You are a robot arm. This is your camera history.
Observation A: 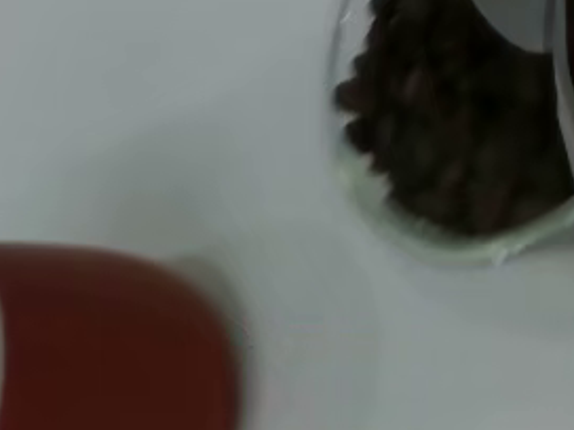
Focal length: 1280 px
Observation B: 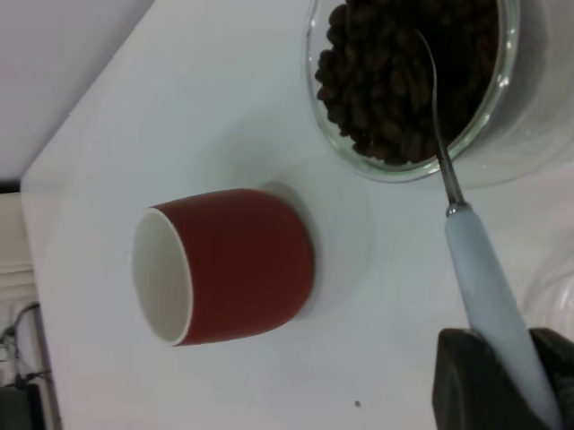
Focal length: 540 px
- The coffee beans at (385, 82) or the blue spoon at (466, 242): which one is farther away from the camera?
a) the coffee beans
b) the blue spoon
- a)
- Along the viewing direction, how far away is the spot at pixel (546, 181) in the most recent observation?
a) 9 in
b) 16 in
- a)
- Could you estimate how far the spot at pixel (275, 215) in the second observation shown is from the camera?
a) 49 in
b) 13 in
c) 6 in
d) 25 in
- b)
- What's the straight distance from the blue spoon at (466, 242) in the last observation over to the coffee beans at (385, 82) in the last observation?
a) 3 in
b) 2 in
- a)
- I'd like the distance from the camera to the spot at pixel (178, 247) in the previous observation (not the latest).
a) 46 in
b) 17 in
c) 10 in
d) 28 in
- b)
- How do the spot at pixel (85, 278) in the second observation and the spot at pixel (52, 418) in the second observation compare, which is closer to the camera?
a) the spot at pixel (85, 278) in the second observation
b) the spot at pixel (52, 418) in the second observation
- a)
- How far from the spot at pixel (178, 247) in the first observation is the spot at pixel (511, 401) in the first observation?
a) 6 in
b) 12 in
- a)
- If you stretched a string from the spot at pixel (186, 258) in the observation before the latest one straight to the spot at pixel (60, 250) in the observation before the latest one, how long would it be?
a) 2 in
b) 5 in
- a)
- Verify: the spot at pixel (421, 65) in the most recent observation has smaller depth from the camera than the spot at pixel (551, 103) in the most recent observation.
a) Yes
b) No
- a)
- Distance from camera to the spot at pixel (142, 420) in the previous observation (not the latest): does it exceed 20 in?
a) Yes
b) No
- b)
